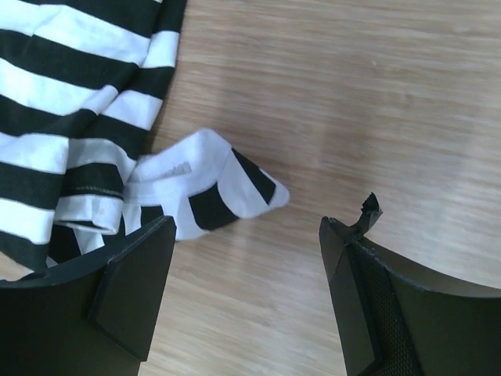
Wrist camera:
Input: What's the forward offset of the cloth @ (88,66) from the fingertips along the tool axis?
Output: 0.071 meters ahead.
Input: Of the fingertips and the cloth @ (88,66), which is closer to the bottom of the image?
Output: The fingertips are closer to the bottom edge than the cloth @ (88,66).
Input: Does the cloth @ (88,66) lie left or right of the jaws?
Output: From what I can see, left.
